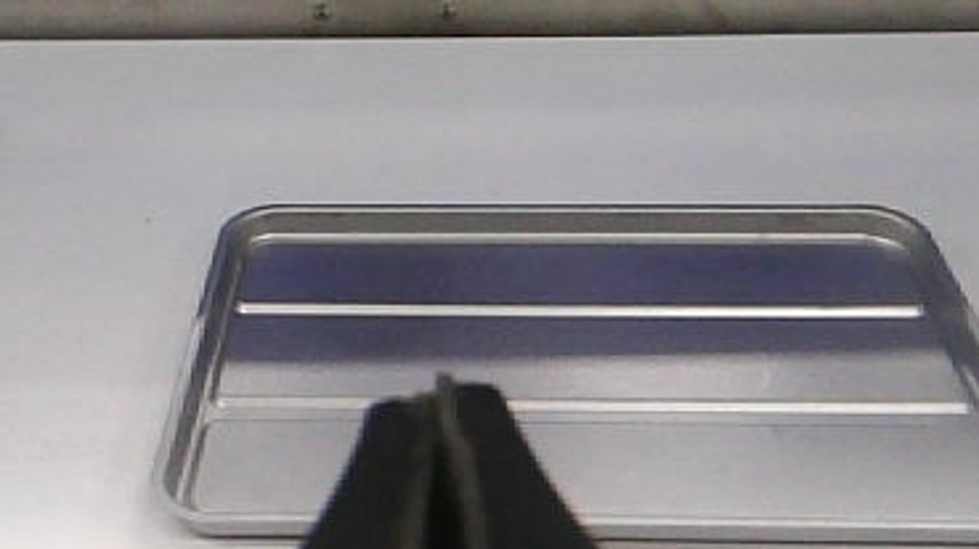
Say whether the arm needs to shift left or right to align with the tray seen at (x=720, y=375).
right
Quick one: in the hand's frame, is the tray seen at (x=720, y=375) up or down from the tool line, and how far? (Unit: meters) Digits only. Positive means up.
-0.13
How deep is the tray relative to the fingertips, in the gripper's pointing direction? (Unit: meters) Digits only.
0.24
